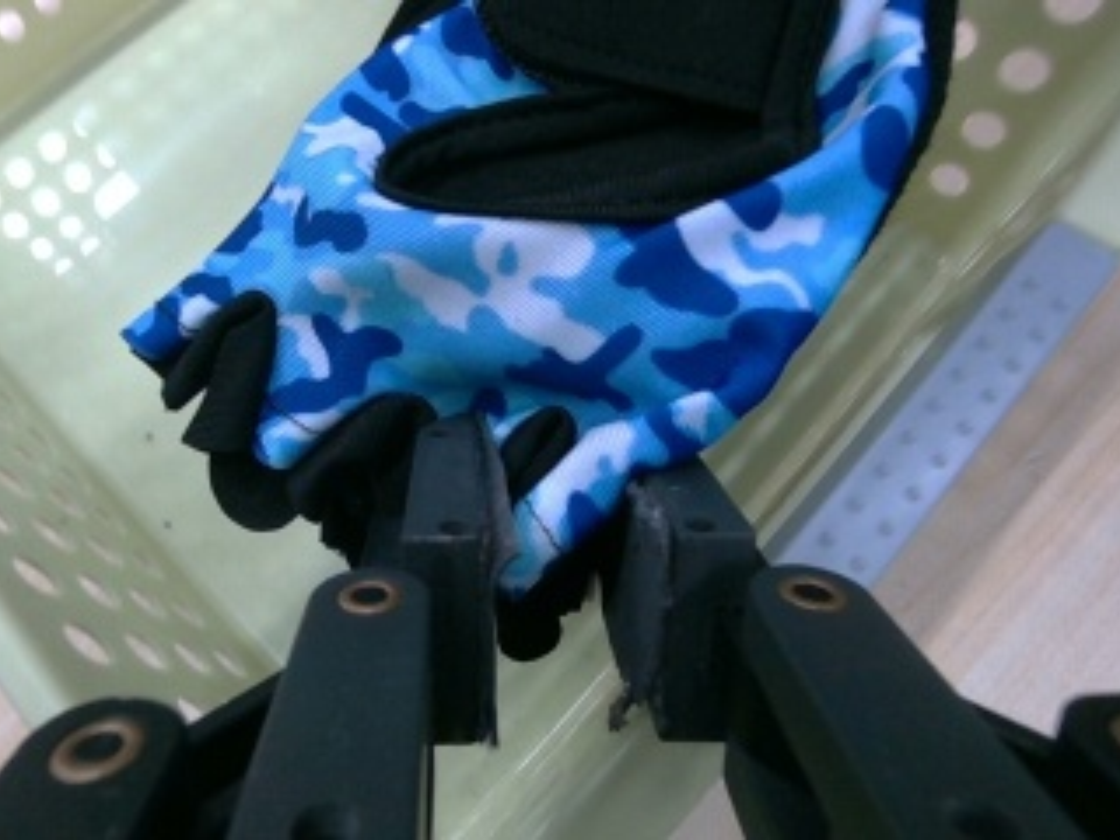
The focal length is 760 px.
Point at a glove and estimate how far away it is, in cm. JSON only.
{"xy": [547, 243], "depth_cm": 8.1}
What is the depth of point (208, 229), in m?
0.230
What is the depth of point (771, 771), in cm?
6.7
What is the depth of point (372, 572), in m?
0.072
